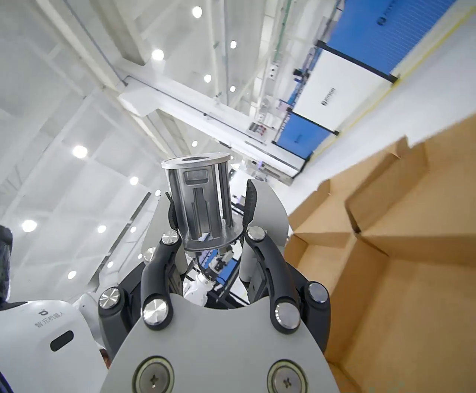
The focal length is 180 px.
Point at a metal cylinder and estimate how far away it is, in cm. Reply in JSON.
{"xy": [198, 197], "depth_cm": 10.8}
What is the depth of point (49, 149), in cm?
258.7
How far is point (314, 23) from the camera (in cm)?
304.5
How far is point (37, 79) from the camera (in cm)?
212.5
